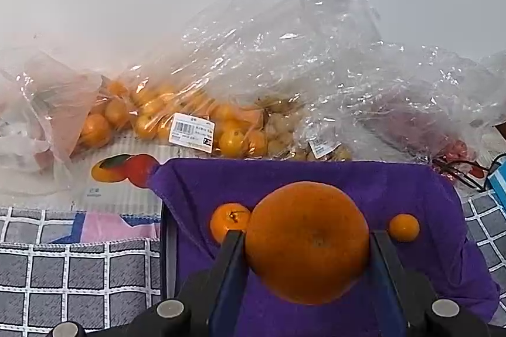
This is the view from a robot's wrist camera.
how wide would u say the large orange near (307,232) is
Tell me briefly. Around 1.6 inches across.
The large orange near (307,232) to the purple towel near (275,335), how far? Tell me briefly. About 8.9 inches apart.
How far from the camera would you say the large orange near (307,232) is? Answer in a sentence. That's 4.1 inches.
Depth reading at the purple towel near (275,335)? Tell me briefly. Somewhere near 11.2 inches.
